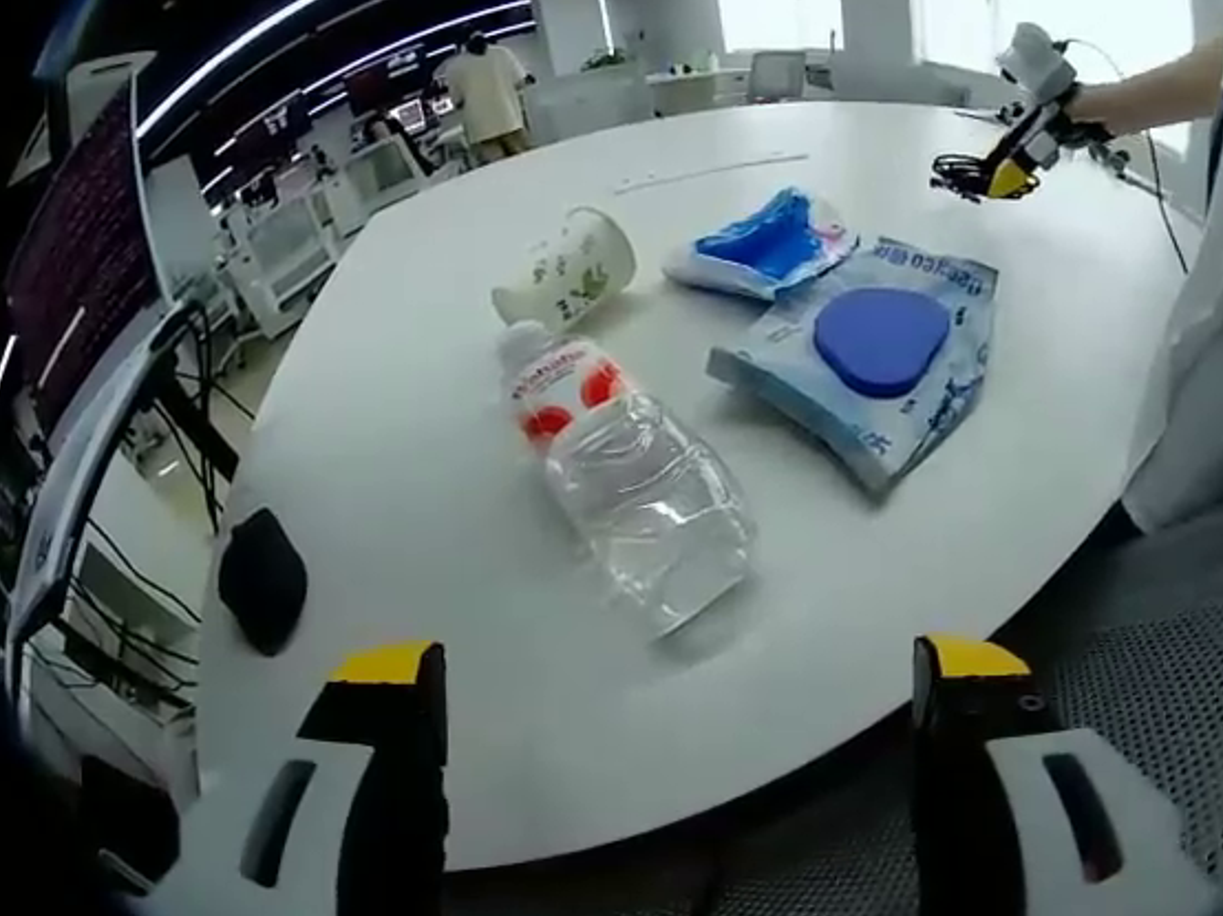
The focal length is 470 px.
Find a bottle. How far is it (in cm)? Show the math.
Location: (652, 499)
Opposite edges: (557, 500), (679, 422)
Apparent size = sqrt((679 - 557)^2 + (500 - 422)^2) = 145 px
True size: about 5.3 cm
Distance from the camera = focal length * true size / apparent size = 470 * 5.3 / 145 = 17.2 cm
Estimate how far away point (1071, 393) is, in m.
0.211
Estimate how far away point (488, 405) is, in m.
0.266
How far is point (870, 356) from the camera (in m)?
0.233
